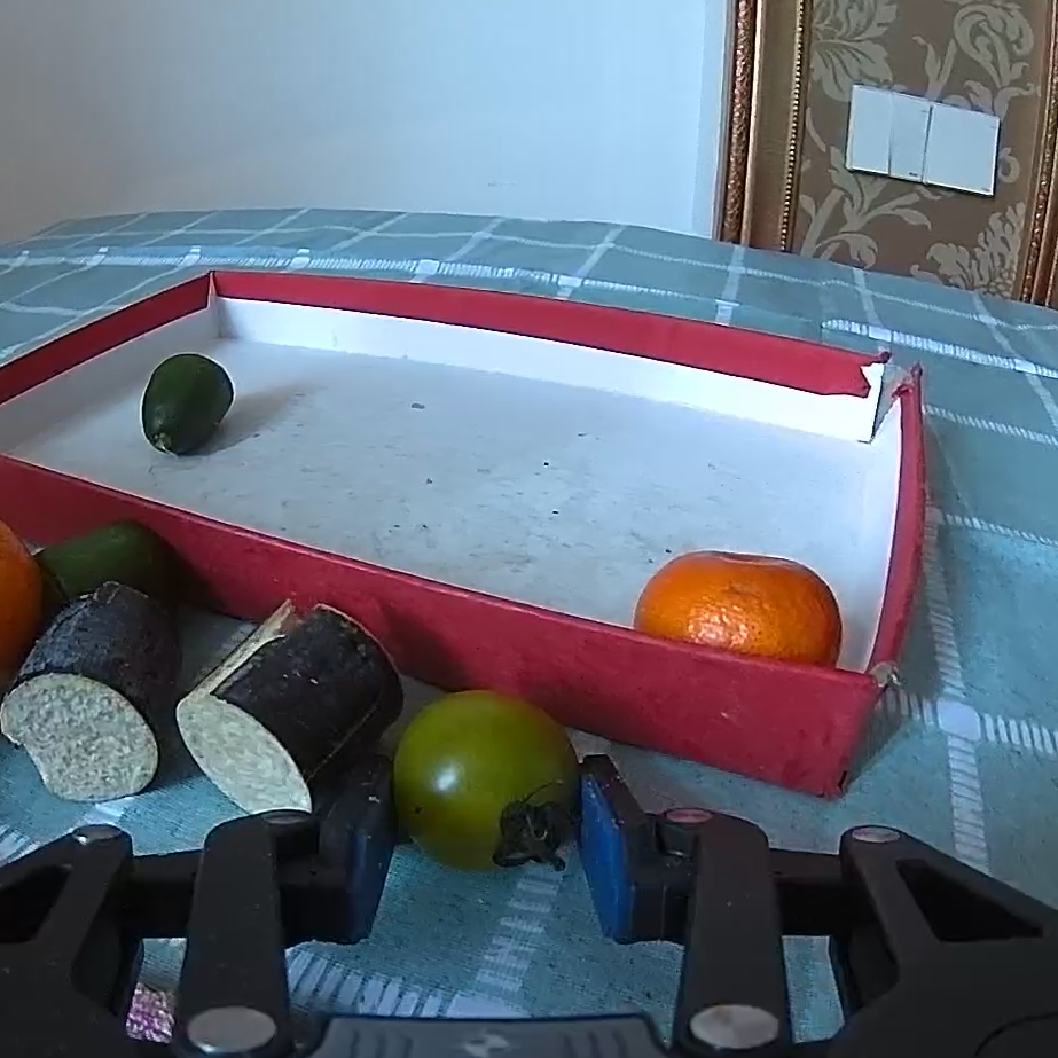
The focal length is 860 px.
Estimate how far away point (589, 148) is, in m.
0.826
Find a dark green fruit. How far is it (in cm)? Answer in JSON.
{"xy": [190, 390], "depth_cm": 28.4}
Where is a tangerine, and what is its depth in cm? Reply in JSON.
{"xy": [744, 602], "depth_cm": 17.0}
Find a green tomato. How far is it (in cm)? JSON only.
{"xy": [483, 773], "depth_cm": 12.7}
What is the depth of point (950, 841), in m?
0.158
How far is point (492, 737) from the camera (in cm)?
12.9
